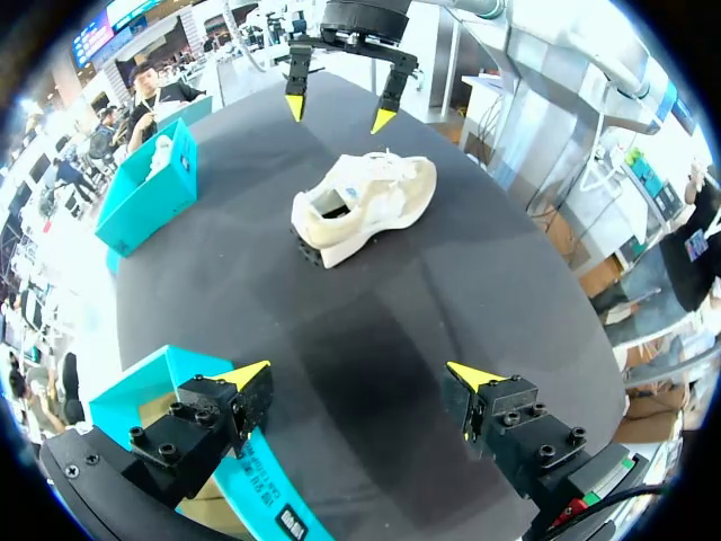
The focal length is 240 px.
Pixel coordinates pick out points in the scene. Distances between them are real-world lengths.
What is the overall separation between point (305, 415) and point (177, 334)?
282 mm

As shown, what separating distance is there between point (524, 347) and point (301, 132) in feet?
2.35

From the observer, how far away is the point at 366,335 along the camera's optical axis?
1.099ft

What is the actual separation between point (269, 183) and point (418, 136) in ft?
1.27

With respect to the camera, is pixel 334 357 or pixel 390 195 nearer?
pixel 334 357

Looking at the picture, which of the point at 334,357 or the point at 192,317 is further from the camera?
the point at 192,317

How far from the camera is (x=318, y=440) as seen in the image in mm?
273

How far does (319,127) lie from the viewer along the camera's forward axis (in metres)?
0.57

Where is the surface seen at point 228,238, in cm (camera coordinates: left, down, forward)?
(25.9, -7.5, 42.0)

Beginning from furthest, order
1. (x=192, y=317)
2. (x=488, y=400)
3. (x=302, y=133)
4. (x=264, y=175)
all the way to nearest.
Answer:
(x=302, y=133)
(x=264, y=175)
(x=192, y=317)
(x=488, y=400)

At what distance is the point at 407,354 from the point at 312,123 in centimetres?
64.2

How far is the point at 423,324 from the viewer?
0.34m

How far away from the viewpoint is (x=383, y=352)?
0.32m

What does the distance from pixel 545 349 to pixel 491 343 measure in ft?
0.39

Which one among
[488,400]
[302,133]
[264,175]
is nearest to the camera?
[488,400]

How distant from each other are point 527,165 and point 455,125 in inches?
61.72

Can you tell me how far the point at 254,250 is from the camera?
40.4cm

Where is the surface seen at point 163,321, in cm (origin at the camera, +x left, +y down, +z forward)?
(38.7, 9.1, 35.2)

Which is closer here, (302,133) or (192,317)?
(192,317)

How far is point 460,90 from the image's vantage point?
159.9cm

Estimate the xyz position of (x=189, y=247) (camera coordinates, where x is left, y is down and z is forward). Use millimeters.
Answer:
(364, -62, 419)

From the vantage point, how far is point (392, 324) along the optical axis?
1.115ft

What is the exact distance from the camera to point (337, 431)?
0.28 meters
